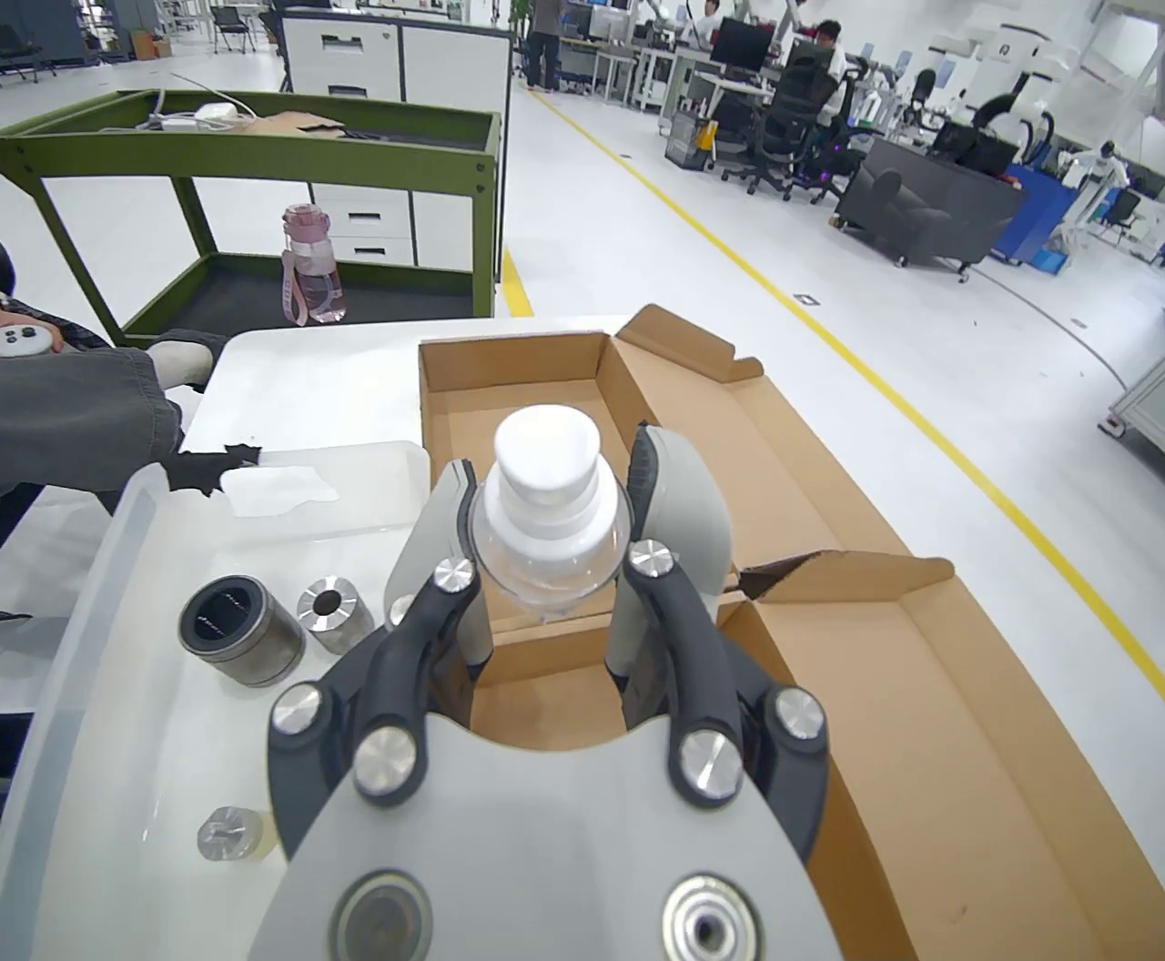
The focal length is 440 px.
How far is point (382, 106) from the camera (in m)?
0.78
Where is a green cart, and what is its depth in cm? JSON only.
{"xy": [257, 155], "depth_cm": 53.9}
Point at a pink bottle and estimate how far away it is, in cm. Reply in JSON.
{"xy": [307, 268], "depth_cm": 83.1}
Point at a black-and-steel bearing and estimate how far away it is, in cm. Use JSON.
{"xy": [238, 632], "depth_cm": 25.1}
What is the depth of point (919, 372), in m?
1.95
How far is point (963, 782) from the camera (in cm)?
27.0
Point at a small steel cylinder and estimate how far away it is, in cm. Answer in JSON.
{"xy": [332, 613], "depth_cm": 28.3}
